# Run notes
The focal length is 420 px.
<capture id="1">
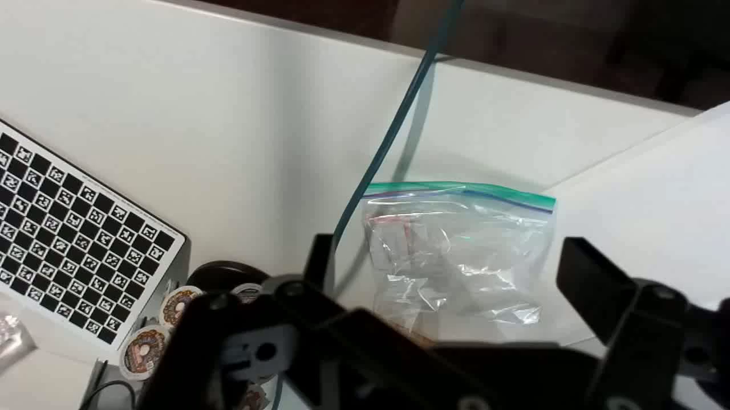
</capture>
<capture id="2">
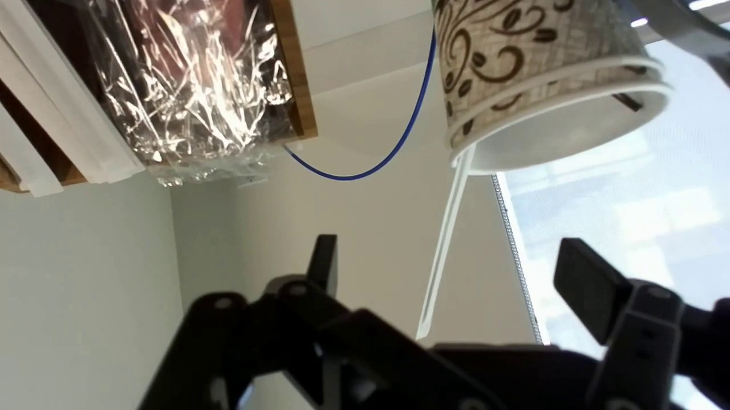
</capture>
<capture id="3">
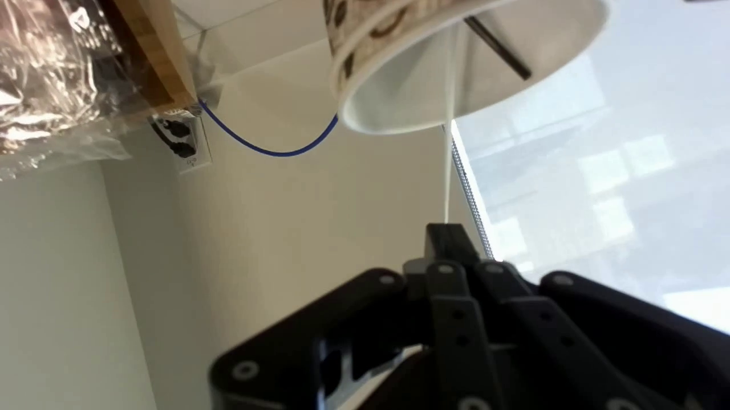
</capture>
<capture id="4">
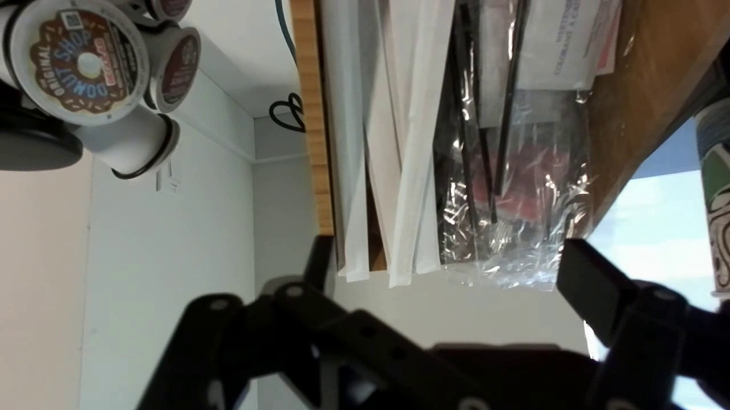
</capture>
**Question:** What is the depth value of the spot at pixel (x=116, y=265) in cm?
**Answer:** I'd say 54.2 cm.

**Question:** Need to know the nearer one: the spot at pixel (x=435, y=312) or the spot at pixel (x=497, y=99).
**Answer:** I'd say the spot at pixel (x=497, y=99).

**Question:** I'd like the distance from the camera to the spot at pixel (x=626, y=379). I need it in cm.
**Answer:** The depth is 7.5 cm.

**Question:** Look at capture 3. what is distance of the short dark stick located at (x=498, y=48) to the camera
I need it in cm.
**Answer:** The camera is 16.0 cm from the short dark stick located at (x=498, y=48).

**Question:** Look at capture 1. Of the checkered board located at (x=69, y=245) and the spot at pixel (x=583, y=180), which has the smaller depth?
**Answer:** The spot at pixel (x=583, y=180), I think.

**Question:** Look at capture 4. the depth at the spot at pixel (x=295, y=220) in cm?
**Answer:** Somewhere near 90.6 cm.

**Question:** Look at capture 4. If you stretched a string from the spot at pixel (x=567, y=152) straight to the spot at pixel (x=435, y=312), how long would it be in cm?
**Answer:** Roughly 63.4 cm.

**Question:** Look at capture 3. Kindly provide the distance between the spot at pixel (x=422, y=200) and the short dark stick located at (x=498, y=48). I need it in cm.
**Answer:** Approximately 56.0 cm.

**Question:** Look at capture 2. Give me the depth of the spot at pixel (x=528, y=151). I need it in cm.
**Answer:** Maybe 21.7 cm.

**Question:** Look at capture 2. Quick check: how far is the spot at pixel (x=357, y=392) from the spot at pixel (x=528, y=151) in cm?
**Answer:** Roughly 16.1 cm.

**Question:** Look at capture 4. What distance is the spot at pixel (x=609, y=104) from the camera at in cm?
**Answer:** Approximately 21.9 cm.

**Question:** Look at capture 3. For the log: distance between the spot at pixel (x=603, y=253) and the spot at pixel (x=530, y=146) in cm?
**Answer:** About 22.0 cm apart.

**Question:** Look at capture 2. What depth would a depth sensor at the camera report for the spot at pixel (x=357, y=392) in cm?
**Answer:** The depth is 10.2 cm.

